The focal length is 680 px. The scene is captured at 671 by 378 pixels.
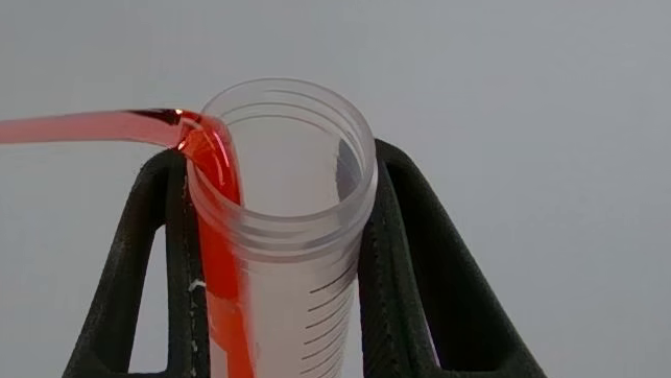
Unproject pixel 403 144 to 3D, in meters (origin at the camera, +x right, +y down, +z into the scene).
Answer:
(0.035, -0.024, 0.389)

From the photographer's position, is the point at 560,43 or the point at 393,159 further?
the point at 560,43

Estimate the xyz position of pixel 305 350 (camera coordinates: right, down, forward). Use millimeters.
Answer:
(-6, 29, 124)

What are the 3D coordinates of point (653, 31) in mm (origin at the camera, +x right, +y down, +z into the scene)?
(179, -90, 424)

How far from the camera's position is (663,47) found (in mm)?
422

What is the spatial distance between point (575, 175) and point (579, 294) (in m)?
0.07

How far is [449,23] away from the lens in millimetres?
413

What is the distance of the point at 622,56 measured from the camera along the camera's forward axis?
41.7 cm

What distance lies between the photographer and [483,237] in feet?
1.24

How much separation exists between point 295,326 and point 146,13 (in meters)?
0.32

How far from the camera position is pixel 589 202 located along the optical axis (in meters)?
0.39

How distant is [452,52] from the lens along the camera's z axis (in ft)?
1.34

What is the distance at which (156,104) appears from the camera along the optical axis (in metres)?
0.38

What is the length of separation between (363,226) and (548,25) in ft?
1.13

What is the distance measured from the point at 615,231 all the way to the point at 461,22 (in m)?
0.14

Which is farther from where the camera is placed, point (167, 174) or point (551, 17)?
point (551, 17)

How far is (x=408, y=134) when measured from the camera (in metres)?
0.39

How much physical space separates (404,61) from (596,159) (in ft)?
0.38

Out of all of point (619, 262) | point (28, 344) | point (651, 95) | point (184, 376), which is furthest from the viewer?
point (651, 95)

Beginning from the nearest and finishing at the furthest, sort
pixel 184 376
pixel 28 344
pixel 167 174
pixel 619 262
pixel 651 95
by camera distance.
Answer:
pixel 184 376, pixel 167 174, pixel 28 344, pixel 619 262, pixel 651 95

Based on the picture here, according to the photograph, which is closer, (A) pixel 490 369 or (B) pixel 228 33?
(A) pixel 490 369

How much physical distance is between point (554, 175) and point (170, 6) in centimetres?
23.9

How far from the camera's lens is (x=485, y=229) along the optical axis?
14.98 inches
